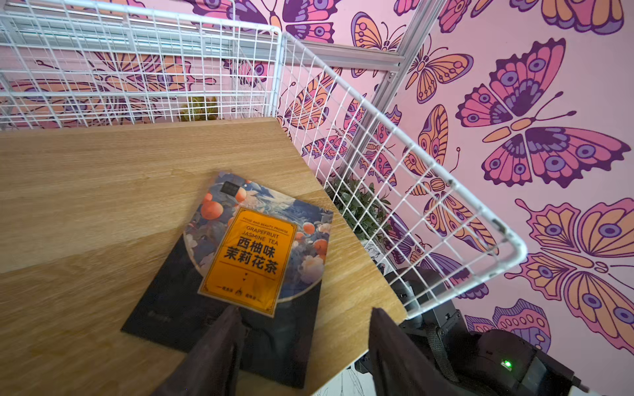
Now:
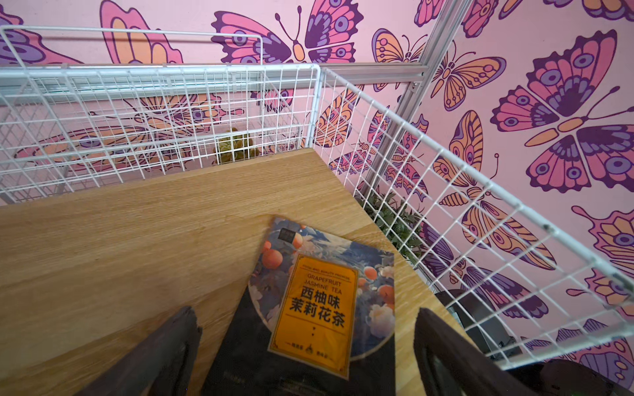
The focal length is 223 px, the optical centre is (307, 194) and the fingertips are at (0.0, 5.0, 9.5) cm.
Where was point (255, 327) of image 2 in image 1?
[186, 272]
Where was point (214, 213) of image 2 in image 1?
[161, 165]
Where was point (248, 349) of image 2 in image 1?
[177, 291]
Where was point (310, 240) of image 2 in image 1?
[254, 195]
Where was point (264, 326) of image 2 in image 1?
[196, 271]
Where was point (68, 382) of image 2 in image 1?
out of view
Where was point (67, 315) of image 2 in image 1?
out of view
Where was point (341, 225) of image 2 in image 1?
[291, 188]
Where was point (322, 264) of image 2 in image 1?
[263, 217]
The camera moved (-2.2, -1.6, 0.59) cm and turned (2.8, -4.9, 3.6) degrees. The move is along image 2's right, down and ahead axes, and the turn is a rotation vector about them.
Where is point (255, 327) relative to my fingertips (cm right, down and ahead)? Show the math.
Match in image 1: (186, 272)
Lens distortion: small
Corrected for the turn = (186, 272) rotated by (-2.8, 4.9, -3.6) degrees = (213, 288)
Parallax in x = 213 − 255 = -42 px
Pixels from centre = 213 − 307 = -94 px
Depth = (focal length × move right − pixels from centre × move ahead) / parallax = (223 × (-2.2) − (-94) × 0.59) / (-42) = (-490.6 − (-55.46)) / (-42) = -435.14 / (-42) = 10.4 cm
Right of the camera ≈ -2.4 cm
Down from the camera ≈ 5.9 cm
From the fingertips = (right, down, depth) − fingertips = (-2.4, 5.9, 10.4) − (0.0, 5.0, 9.5) = (-2.4, 0.9, 0.9) cm
Between the fingers? maybe
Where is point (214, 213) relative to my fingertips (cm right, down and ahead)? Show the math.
Match in image 1: (161, 165)
Lens distortion: small
Corrected for the turn = (161, 165) rotated by (-2.8, 4.9, -3.6) degrees = (186, 185)
Parallax in x = 186 − 214 = -28 px
Pixels from centre = 186 − 307 = -121 px
Depth = (focal length × move right − pixels from centre × move ahead) / parallax = (223 × (-2.2) − (-121) × 0.59) / (-28) = (-490.6 − (-71.39)) / (-28) = -419.21 / (-28) = 15.0 cm
Right of the camera = (x − centre x) × depth / focal length = (214 − 307) × 15.0 / 223 = -6.3 cm
Down from the camera = (y − centre y) × depth / focal length = (213 − 194) × 15.0 / 223 = 1.3 cm
From the fingertips = (right, down, depth) − fingertips = (-6.3, 1.3, 15.0) − (0.0, 5.0, 9.5) = (-6.3, -3.7, 5.5) cm
Between the fingers? no
